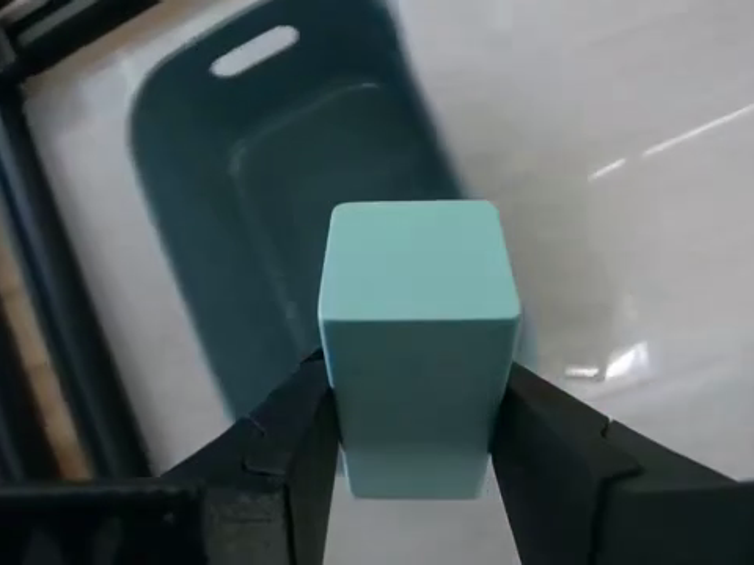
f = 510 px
<question>Across, is the blue block bigger than 0.5 inches? Yes or no?</question>
<answer>Yes.</answer>
<question>depth of the blue block
I need it in inches. No need to be exact.</question>
<answer>3 inches.</answer>
